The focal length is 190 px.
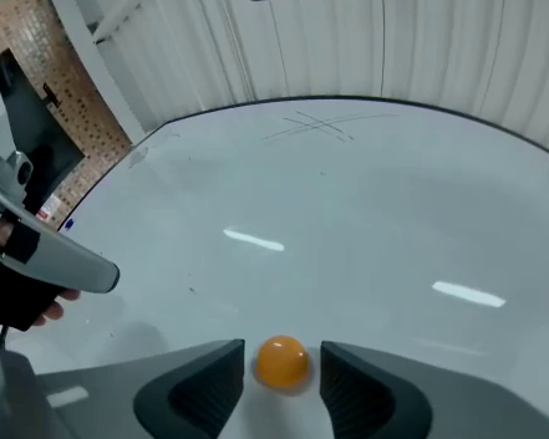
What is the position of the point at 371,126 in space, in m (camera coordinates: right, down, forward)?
(0.146, -0.148, 0.260)

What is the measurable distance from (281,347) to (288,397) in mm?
30

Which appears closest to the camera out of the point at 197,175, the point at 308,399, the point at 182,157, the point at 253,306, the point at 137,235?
the point at 308,399

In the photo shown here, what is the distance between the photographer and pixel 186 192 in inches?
9.66

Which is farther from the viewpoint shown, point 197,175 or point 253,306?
point 197,175

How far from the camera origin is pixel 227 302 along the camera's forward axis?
127mm

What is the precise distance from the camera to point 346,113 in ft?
1.006

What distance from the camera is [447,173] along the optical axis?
0.164 meters

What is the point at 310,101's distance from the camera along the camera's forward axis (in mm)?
387

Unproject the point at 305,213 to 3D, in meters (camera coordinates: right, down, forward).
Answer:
(0.028, -0.006, 0.168)

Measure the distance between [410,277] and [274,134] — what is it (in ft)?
0.907

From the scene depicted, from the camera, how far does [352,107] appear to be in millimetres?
323

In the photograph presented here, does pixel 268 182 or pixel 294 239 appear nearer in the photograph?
pixel 294 239

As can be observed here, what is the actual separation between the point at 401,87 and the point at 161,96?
240.0cm

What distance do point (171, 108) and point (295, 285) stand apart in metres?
2.609

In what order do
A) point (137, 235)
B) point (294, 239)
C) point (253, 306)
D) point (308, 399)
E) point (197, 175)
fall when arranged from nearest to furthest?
point (308, 399) < point (253, 306) < point (294, 239) < point (137, 235) < point (197, 175)

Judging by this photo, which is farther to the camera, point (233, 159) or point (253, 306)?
point (233, 159)

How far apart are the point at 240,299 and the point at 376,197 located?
5.81 inches

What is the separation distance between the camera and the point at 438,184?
0.156m

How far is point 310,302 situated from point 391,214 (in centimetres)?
10.3

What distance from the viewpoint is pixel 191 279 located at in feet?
0.488

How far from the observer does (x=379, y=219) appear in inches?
5.71

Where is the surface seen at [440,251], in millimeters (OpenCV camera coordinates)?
(126, 21, 112)
